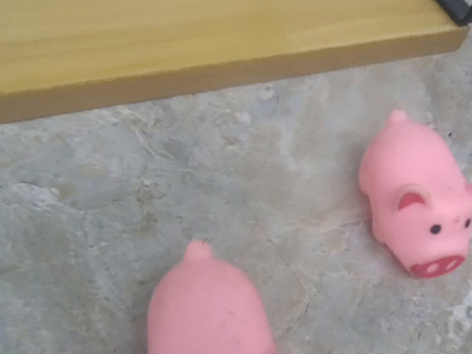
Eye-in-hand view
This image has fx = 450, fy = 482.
width of the pale pink pig near (422,199) - 4.0 cm.
